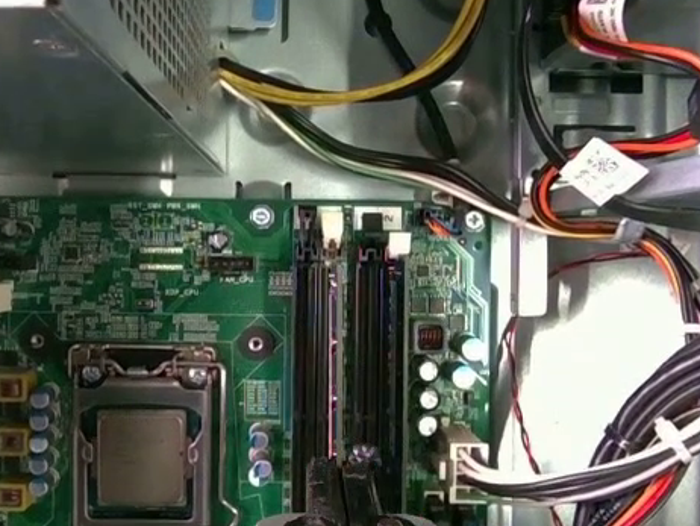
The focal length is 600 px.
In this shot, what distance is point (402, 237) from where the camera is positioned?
18.7 cm

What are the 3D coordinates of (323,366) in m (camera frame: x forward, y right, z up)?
(0.206, -0.009, -0.035)

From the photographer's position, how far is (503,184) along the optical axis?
0.221 m

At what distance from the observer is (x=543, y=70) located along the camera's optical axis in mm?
217

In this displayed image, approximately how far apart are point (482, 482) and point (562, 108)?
0.130 metres

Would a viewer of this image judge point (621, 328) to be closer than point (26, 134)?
No

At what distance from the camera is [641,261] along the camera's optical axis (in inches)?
9.11

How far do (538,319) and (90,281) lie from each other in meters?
0.161

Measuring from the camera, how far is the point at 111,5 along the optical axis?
81 mm

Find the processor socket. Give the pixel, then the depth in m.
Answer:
(140, 461), 0.197 m

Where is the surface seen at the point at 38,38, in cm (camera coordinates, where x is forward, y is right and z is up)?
(7.1, -3.9, 2.8)

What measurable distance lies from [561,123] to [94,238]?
169mm

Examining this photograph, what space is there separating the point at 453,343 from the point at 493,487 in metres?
0.048

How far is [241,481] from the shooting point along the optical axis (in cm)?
20.5

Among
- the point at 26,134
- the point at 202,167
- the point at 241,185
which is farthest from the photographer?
the point at 241,185

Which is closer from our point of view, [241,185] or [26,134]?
[26,134]

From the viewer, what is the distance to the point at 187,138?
14.3 cm

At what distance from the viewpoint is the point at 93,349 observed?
198 millimetres
